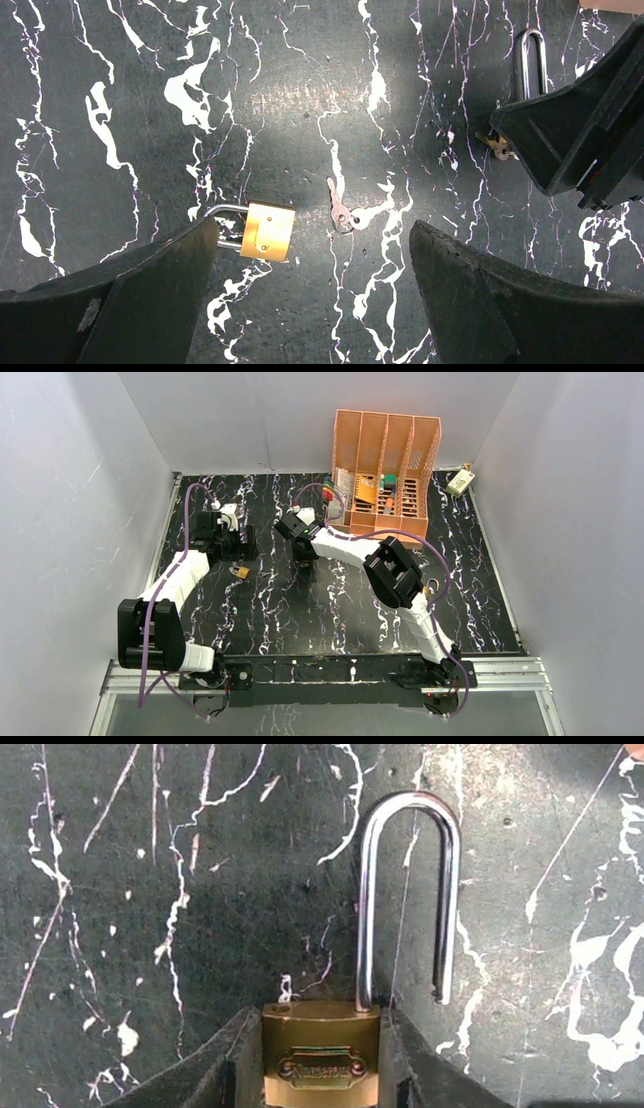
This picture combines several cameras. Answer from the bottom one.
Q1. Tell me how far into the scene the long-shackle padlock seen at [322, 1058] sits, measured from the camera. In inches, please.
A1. 5.6 in.

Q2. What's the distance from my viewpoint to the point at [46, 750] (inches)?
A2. 5.5 in.

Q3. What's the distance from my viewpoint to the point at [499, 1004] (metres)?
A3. 0.148 m.

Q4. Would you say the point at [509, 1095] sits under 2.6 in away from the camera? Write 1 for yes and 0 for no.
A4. 0

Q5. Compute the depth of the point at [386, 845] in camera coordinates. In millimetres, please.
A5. 139 mm.

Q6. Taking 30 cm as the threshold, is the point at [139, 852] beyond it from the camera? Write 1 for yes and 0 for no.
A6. 0

